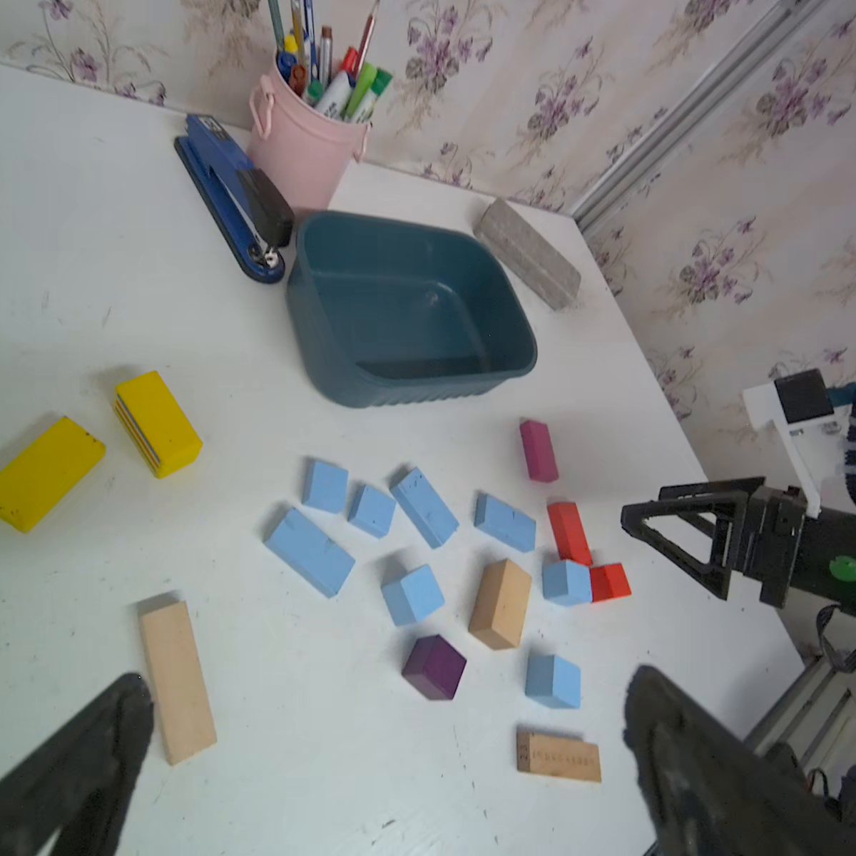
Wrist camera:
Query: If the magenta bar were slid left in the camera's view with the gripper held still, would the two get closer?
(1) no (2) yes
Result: 2
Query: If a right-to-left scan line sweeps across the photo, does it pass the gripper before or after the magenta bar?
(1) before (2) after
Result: 2
